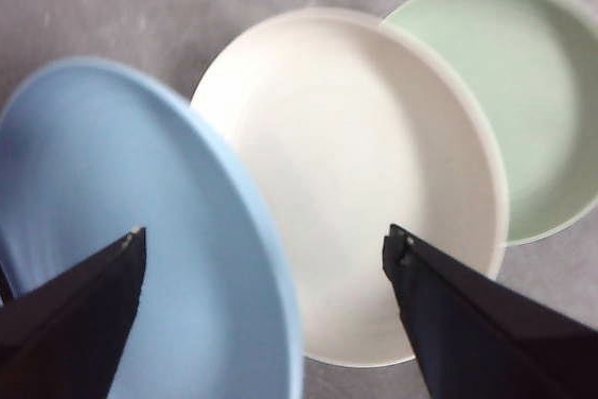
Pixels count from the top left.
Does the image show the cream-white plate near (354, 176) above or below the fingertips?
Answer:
above
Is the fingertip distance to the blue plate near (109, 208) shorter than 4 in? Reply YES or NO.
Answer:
NO
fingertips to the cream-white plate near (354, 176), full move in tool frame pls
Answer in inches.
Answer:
2.0 right / 1.8 down / 5.7 forward
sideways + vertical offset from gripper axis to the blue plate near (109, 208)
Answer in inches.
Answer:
2.9 left / 1.4 down
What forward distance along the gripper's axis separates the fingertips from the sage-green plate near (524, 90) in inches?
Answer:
9.4
